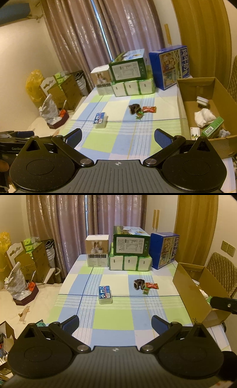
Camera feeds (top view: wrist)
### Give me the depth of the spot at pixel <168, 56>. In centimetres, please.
54 centimetres.

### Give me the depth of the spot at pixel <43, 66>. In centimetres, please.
161 centimetres.

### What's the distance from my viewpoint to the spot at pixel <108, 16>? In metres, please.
1.22 metres.

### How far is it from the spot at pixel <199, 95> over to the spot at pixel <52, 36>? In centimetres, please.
225 centimetres.

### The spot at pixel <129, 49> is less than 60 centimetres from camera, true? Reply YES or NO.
NO.

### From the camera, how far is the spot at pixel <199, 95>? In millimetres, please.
445 millimetres.

